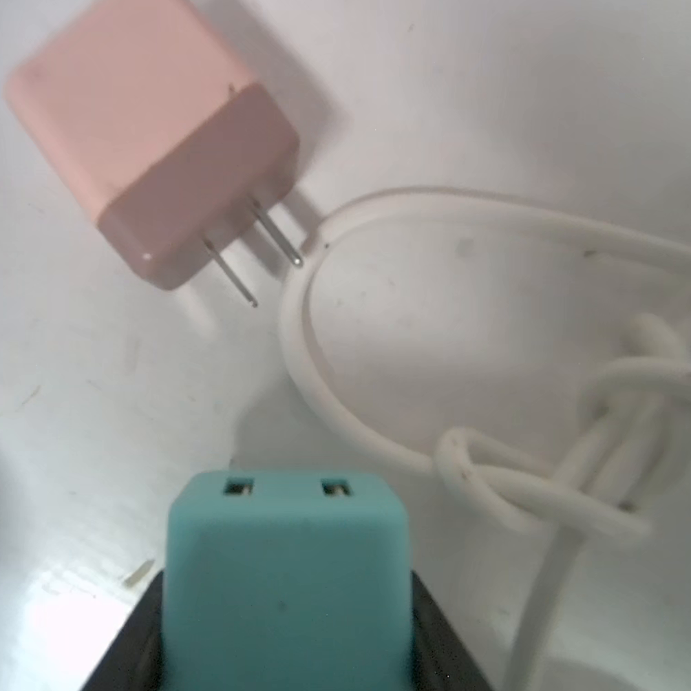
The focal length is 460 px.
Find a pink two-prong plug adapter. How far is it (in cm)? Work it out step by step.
Location: (162, 133)
Edges: (93, 221), (259, 83)
Apparent size = √((259 - 93)² + (221 - 83)²) = 216 px
Physical size ≈ 3.9 cm
Depth = focal length · physical size / apparent size = 460 · 3.9 / 216 = 8.3 cm
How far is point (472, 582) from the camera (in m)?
0.111
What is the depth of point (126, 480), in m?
0.109
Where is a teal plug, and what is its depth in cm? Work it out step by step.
Location: (286, 606)
Edges: (162, 609), (411, 609)
Apparent size = 411 - 162 = 249 px
Physical size ≈ 3.9 cm
Depth = focal length · physical size / apparent size = 460 · 3.9 / 249 = 7.2 cm
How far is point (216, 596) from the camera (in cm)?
7.2
